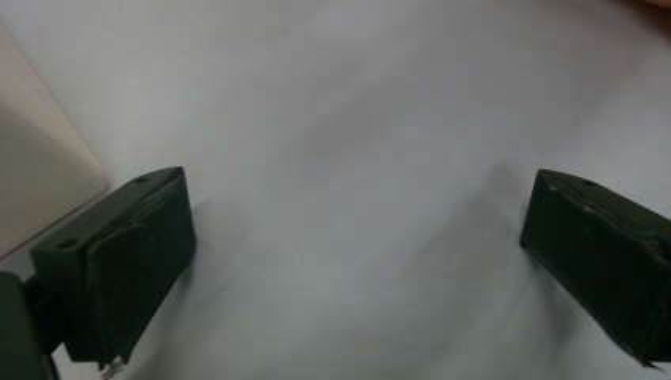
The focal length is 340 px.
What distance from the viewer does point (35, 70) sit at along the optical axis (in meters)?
0.117

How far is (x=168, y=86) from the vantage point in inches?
4.61

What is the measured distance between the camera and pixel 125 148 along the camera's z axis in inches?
4.21

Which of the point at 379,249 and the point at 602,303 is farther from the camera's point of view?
the point at 379,249

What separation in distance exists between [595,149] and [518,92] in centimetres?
3.1

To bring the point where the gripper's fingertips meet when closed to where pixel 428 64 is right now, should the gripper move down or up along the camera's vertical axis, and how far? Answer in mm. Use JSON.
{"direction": "up", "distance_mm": 48}

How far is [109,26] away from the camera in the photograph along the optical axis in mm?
128

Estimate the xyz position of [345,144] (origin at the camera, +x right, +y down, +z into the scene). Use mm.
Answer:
(3, -15, 110)

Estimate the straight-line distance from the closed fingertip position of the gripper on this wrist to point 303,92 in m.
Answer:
0.042

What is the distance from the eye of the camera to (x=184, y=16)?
0.430 feet

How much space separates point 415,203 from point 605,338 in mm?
55

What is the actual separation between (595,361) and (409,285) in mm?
45

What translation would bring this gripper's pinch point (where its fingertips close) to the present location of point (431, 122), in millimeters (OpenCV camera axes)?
(22, -25, 3)

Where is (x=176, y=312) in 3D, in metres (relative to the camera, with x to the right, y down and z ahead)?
(-0.039, 0.030, 0.084)

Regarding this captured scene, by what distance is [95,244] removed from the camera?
53 millimetres

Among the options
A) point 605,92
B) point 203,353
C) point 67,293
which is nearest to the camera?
point 67,293

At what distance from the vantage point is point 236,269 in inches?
3.65

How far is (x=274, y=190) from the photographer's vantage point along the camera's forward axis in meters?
0.103

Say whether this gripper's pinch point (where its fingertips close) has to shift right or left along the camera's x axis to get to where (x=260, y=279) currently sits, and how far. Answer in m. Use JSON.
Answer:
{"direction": "left", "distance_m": 0.030}

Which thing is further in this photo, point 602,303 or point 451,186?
point 451,186

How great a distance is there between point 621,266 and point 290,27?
0.123 m

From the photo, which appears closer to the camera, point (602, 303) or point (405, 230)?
point (602, 303)

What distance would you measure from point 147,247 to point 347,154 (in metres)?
0.062

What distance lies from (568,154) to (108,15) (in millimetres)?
169

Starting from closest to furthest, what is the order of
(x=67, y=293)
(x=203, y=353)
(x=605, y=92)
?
(x=67, y=293)
(x=203, y=353)
(x=605, y=92)

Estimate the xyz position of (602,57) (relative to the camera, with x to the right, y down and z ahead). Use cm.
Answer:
(10.1, -5.0, 13.0)

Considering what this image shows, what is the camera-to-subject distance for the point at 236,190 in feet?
0.335
